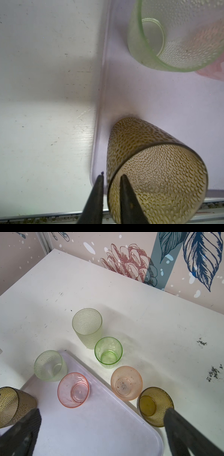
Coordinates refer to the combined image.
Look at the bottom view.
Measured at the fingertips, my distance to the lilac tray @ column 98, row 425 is 28 cm.
